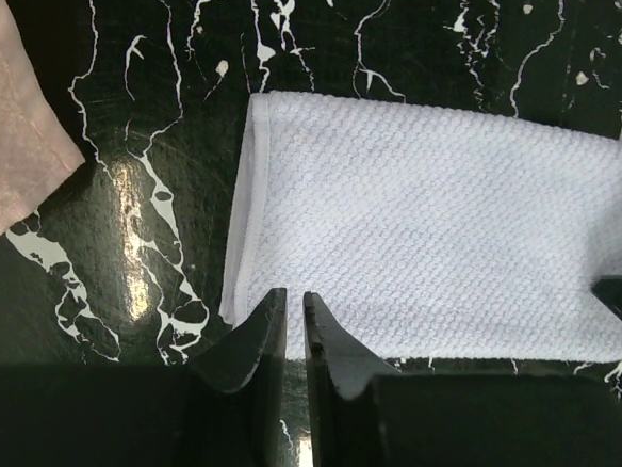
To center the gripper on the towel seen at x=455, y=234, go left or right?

Going by the photo, right.

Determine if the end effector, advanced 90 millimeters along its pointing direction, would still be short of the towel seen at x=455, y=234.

no

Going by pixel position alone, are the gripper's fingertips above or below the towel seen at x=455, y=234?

In the photo, the gripper's fingertips are below the towel seen at x=455, y=234.

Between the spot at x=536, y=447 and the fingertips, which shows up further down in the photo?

In the photo, the spot at x=536, y=447 appears further down.

